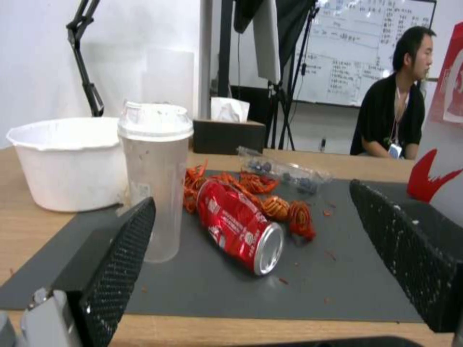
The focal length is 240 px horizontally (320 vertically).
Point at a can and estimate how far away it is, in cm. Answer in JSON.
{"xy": [238, 227], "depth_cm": 30.3}
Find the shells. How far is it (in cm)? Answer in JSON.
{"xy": [270, 202], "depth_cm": 41.4}
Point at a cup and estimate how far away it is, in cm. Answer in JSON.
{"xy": [156, 178], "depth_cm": 26.2}
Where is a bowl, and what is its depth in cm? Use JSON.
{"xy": [68, 161], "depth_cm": 35.2}
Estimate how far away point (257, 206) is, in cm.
42.6
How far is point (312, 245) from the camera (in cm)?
36.0
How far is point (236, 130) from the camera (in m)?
0.74
